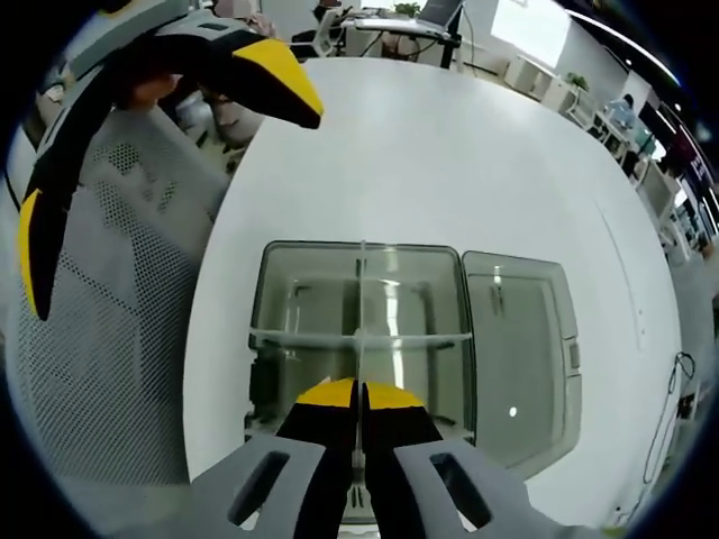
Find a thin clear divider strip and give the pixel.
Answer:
(361, 272)

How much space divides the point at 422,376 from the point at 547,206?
26.3cm

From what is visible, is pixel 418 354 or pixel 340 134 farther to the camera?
pixel 340 134

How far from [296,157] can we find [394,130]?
5.04 inches

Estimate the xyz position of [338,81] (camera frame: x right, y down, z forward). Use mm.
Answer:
(-41, -358, 333)

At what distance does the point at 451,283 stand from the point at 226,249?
17.6 cm

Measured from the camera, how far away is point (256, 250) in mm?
178

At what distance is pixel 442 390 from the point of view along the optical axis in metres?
0.135

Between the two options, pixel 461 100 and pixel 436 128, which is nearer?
pixel 436 128

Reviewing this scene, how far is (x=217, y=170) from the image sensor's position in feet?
0.660

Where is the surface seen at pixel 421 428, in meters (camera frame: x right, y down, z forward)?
(0.020, 0.051, 0.065)

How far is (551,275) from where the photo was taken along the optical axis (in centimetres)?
15.0

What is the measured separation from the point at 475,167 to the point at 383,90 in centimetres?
22.9

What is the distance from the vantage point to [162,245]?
0.509ft

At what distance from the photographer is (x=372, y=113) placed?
0.273m

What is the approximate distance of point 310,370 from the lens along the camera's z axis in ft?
0.470

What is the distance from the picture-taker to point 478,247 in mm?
189

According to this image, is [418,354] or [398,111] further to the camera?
[398,111]
